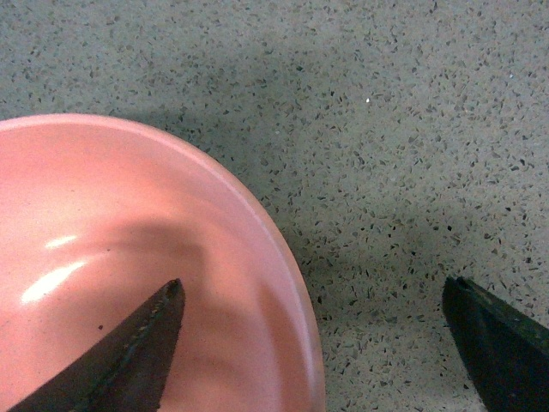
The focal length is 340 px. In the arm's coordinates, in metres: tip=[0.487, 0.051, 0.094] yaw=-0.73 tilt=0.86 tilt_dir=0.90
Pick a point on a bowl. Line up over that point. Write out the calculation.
Bowl: pixel (117, 209)
Where the gripper would land: (301, 286)
Offset right in the picture ≈ -0.068 m
Offset up in the picture ≈ 0.028 m
Picture right, in the arm's axes = (cos(yaw), sin(yaw)) = (cos(-0.73), sin(-0.73)) = (0.745, -0.667)
Picture up, in the arm's axes = (-sin(yaw), cos(yaw)) = (0.667, 0.745)
Move = offset right × picture right + offset up × picture up = -0.068 × (0.745, -0.667) + 0.028 × (0.667, 0.745) = (-0.032, 0.066) m
New position = tip + move = (0.487, 0.051) + (-0.032, 0.066) = (0.455, 0.117) m
Length of the move = √((-0.032)² + 0.066²) = 0.073 m
Already lined up (within 0.02 m)? 0.073 ≥ 0.02, so no
